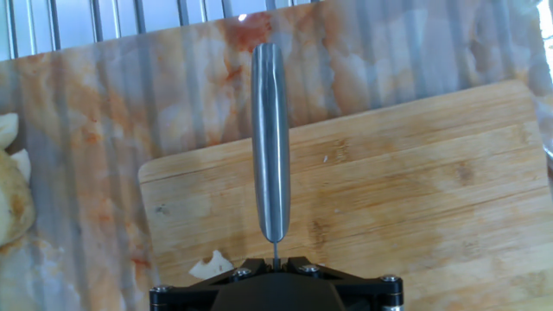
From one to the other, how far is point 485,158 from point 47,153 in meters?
0.382

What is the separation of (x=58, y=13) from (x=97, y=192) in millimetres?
170

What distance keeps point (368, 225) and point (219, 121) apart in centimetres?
15.9

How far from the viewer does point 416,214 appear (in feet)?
1.070

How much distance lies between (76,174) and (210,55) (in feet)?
0.527

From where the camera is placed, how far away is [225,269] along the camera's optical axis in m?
0.327

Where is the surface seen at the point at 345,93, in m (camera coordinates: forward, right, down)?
(0.349, 0.058, -0.060)

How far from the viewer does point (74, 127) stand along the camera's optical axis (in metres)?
0.354

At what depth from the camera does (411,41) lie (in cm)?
34.9

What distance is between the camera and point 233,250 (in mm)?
329

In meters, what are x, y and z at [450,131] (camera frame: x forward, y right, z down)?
(0.329, 0.143, -0.025)

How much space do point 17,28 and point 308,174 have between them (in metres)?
0.302

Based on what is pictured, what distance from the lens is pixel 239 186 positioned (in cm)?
33.1

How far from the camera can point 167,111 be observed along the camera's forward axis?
352 millimetres

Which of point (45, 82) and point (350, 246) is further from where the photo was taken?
point (45, 82)

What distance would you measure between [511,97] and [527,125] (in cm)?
2.7

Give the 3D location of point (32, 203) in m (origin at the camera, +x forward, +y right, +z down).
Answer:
(0.346, -0.219, 0.037)

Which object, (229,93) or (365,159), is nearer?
(365,159)

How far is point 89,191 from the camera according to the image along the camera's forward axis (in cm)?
35.1

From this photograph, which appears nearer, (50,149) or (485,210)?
(485,210)

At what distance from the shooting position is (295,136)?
0.332 m
